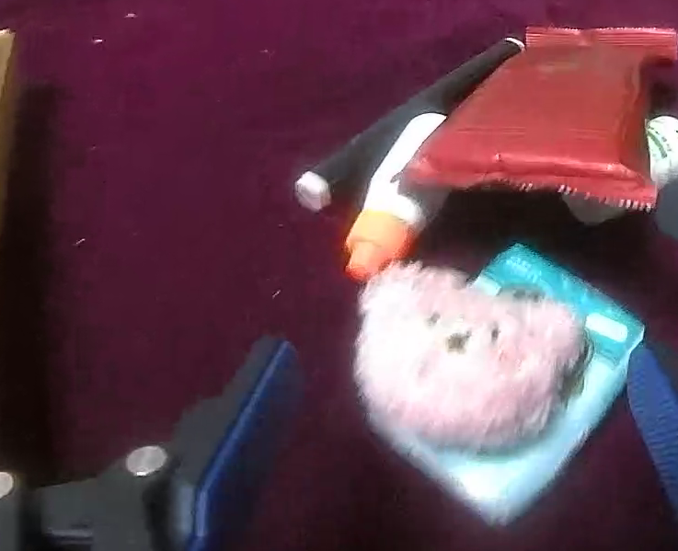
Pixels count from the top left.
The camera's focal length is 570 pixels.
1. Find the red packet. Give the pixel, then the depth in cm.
(x=550, y=127), 17.1 centimetres
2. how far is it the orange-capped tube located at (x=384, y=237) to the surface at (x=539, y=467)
Approx. 8.9 centimetres
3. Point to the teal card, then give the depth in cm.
(x=608, y=369), 15.2 centimetres
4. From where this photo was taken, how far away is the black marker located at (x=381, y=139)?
Approx. 21.8 centimetres
